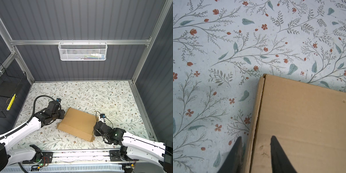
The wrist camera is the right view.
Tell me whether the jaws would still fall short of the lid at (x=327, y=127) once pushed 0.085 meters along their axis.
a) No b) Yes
a

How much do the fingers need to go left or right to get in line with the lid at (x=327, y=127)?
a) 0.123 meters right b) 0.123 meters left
a

